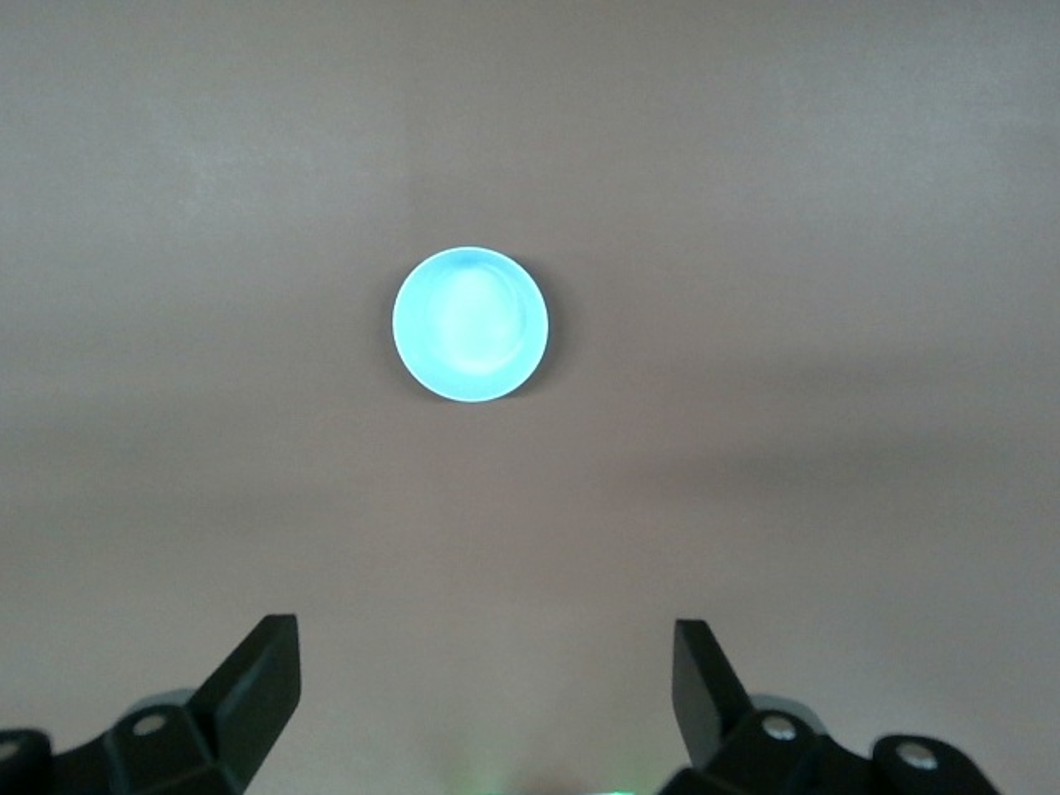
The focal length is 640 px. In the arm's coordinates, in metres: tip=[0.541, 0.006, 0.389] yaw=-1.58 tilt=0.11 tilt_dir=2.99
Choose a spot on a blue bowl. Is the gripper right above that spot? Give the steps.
Blue bowl: at (469, 307)
Where the gripper would land: (522, 377)
Gap right in the image ≈ -0.043 m
Gap up in the image ≈ 0.053 m
Image right, in the arm's axes = (cos(yaw), sin(yaw)) = (cos(-1.58), sin(-1.58)) = (-0.009, -1.000)
Image up, in the arm's axes = (-sin(yaw), cos(yaw)) = (1.000, -0.009)
Move = gap right × image right + gap up × image up = -0.043 × (-0.009, -1.000) + 0.053 × (1.000, -0.009) = (0.053, 0.043) m
Goal = tip + move = (0.541, 0.006) + (0.053, 0.043) = (0.594, 0.049) m
Distance to move = √(0.053² + 0.043²) = 0.068 m
Lined up (within 0.02 m)? 0.068 ≥ 0.02, so no
